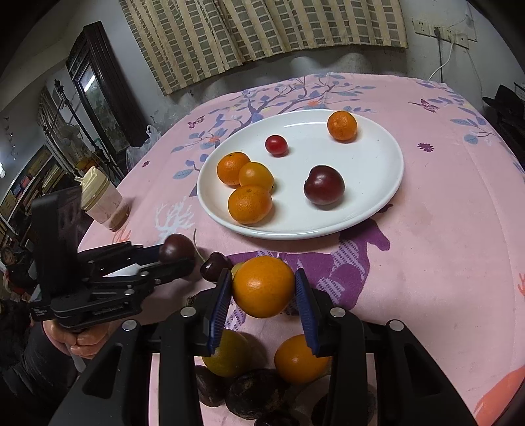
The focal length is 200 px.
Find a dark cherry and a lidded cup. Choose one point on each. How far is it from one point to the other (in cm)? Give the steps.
Dark cherry: at (213, 267), depth ~ 17.8 cm
Lidded cup: at (101, 200), depth ~ 27.8 cm
Offset in the image plane ~ 26.1 cm
Depth offset = 27.8 - 17.8 = 10.0 cm
Total distance = sqrt(offset in the image plane**2 + depth offset**2) = sqrt(26.1**2 + 10.0**2) = 28.0 cm
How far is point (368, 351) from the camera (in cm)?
6.3
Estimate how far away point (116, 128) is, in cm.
119.1
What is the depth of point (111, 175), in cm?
174.3
